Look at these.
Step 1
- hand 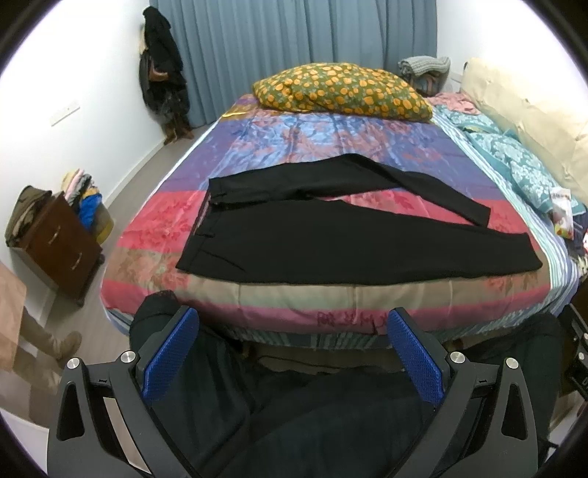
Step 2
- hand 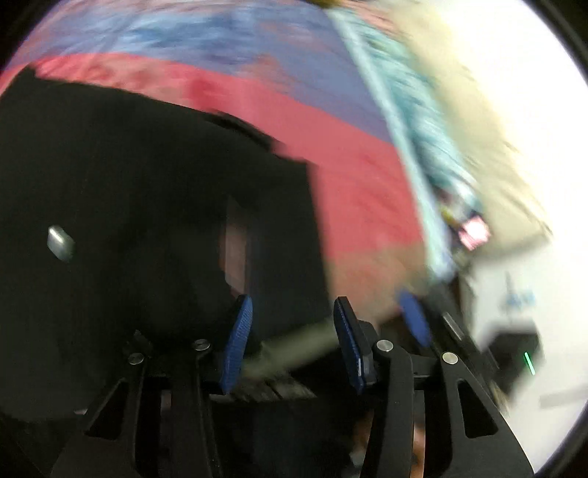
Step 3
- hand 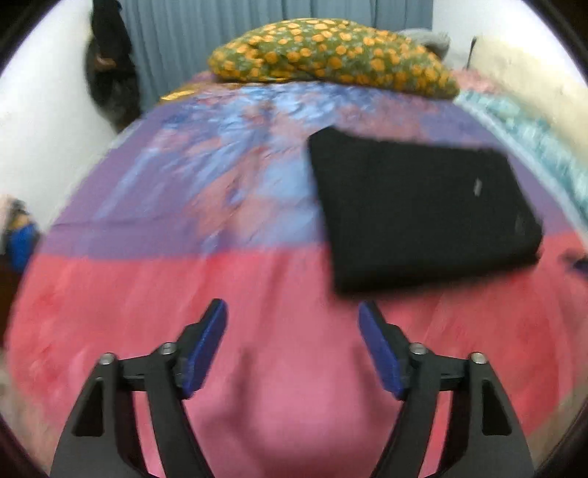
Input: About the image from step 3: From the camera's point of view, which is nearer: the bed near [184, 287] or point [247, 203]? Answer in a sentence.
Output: Pretty sure it's the bed near [184, 287].
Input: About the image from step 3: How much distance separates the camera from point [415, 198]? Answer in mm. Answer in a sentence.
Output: That's 191 mm.
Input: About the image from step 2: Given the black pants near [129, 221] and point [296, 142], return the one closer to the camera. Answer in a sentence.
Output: It's the black pants near [129, 221].
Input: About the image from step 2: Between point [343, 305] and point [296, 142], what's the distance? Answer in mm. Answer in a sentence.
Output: I'd say 217 mm.
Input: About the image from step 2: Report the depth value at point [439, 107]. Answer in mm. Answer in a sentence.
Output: That's 566 mm.
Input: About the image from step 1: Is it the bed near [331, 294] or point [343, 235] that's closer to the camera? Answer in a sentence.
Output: The bed near [331, 294] sits closer.
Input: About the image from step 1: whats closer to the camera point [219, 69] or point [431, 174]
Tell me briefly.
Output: Point [431, 174], by the look of it.
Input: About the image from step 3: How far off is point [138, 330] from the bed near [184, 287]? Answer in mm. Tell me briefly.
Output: roughly 60 mm
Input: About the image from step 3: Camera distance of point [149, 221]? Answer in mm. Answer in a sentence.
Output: I'd say 234 mm.
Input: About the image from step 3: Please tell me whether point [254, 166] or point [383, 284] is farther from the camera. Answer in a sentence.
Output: Point [254, 166] is more distant.
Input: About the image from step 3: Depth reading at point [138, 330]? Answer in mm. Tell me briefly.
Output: Roughly 152 mm.
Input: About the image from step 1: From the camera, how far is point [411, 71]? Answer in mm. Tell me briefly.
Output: 1496 mm or so.
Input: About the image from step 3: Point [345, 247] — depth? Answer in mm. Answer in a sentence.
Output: I'd say 169 mm.
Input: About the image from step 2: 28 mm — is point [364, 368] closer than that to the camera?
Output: no
